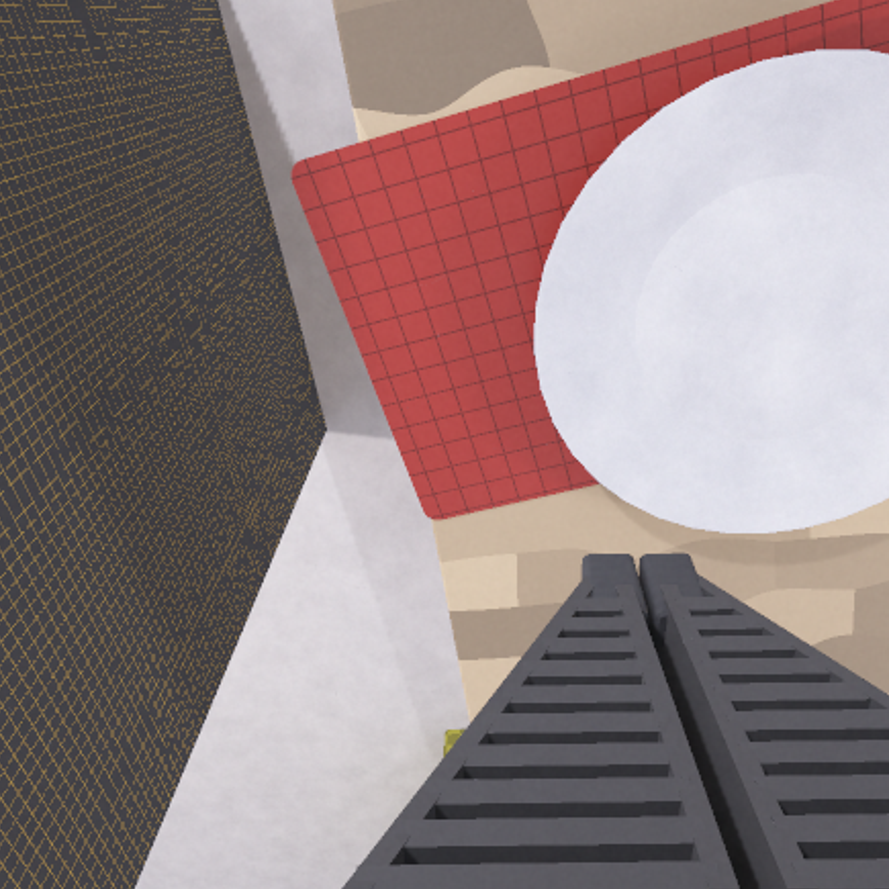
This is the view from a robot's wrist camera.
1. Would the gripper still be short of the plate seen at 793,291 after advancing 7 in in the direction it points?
yes
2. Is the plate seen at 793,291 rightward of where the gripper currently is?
yes
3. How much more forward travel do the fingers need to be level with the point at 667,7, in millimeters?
About 291 mm.
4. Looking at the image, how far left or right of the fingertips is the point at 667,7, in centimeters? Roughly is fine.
My estimate is 6 cm to the right.
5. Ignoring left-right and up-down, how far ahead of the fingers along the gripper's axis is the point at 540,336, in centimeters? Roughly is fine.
27 cm along the approach axis.
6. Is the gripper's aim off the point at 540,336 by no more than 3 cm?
no
